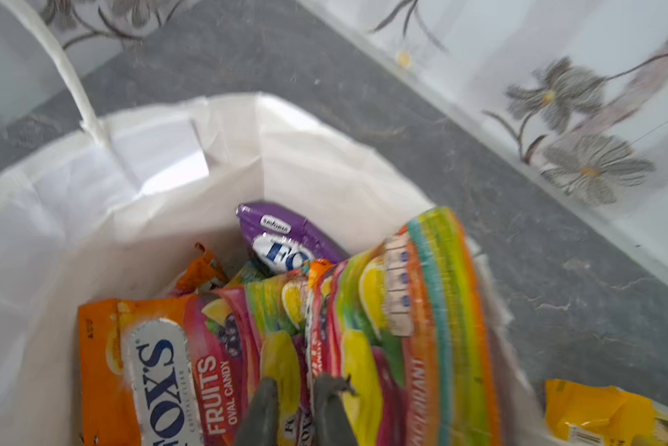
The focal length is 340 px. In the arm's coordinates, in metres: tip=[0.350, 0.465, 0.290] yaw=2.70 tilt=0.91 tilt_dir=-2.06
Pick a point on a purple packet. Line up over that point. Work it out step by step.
Purple packet: at (280, 234)
Spot straight below the gripper: (280, 384)
Error right in the image: about -0.001 m
Error up in the image: about 0.093 m
Image right, in the arm's axes = (cos(yaw), sin(yaw)) = (cos(2.70), sin(2.70)) = (-0.904, 0.427)
Image up, in the arm's axes = (-sin(yaw), cos(yaw)) = (-0.427, -0.904)
Move = error right * image right + error up * image up = -0.001 * (-0.904, 0.427) + 0.093 * (-0.427, -0.904) = (-0.039, -0.084) m
Target = tip + move = (0.350, 0.465) + (-0.039, -0.084) = (0.311, 0.381) m
Length of the move = sqrt((-0.039)^2 + (-0.084)^2) = 0.093 m
Lined up to begin with (within 0.02 m)? 0.093 >= 0.02, so no
